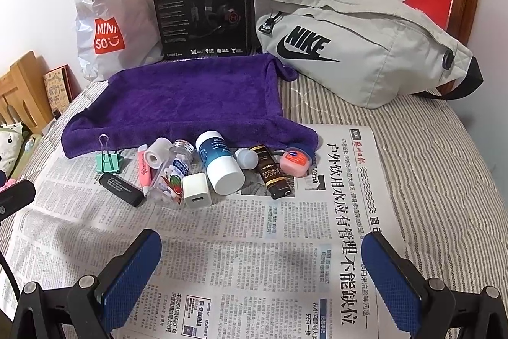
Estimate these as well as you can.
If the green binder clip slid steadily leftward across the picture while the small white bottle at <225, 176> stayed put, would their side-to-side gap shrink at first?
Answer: No.
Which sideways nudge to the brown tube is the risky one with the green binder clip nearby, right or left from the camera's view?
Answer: Left.
